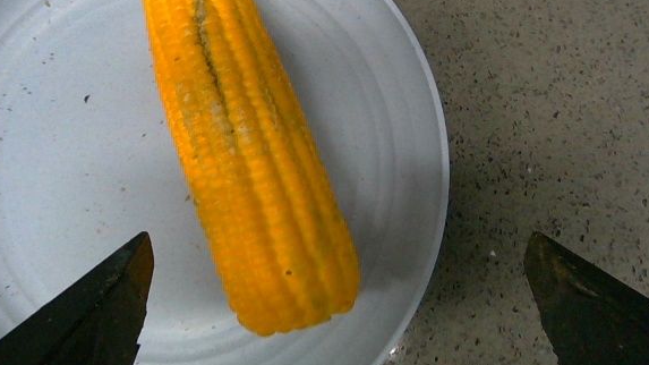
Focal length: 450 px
three-part gripper move to the corn ... 24 millimetres left; 2 millimetres up; 53 millimetres forward
